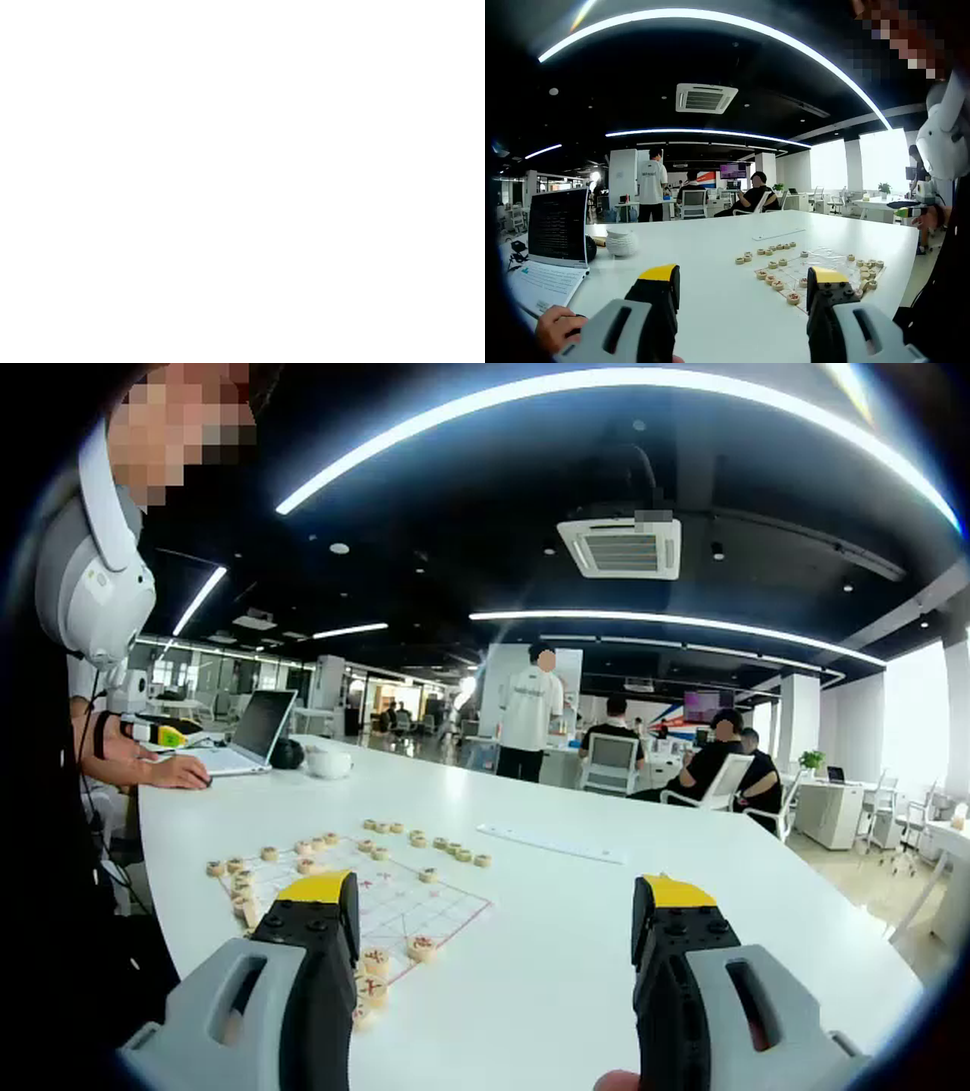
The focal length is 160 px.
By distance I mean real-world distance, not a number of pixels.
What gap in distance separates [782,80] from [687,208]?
9.185ft

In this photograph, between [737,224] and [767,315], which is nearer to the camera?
[767,315]

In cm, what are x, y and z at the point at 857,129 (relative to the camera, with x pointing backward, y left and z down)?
(-343.7, -347.0, -194.5)

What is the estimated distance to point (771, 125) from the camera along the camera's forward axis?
4.01 meters

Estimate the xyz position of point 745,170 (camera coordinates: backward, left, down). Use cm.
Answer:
(-342.5, -13.1, -52.9)

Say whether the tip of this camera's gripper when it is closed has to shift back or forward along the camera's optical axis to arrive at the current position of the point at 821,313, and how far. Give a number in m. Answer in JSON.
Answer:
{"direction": "back", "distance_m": 0.069}

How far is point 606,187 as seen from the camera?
3.97 metres

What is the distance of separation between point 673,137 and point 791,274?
4947 mm

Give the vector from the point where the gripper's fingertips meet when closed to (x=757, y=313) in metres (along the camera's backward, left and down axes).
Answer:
(-0.102, -0.035, 0.161)

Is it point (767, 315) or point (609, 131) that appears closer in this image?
point (767, 315)

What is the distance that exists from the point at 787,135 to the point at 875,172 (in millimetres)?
3017

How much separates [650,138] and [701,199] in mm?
2989

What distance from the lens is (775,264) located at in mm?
405

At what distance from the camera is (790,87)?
2.31 meters

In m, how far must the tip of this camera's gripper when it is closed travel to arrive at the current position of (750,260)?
0.37

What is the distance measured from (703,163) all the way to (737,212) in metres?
4.21

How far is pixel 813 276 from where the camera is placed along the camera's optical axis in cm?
9.2

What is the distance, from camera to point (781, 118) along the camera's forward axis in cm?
359.7

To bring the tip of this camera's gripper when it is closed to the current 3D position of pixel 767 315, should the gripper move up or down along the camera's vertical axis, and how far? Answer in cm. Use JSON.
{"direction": "down", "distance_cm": 16.1}

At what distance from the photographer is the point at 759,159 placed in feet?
20.10

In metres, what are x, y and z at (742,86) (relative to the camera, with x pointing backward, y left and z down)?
(-2.313, -0.052, -1.890)

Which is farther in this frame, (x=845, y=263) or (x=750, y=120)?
(x=750, y=120)

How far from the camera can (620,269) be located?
12.97 inches

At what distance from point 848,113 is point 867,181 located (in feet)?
6.47

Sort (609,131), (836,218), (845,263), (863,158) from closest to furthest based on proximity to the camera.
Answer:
(845,263)
(836,218)
(609,131)
(863,158)

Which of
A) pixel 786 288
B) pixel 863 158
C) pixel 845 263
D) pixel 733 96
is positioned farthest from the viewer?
pixel 863 158

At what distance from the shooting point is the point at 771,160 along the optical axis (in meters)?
6.12
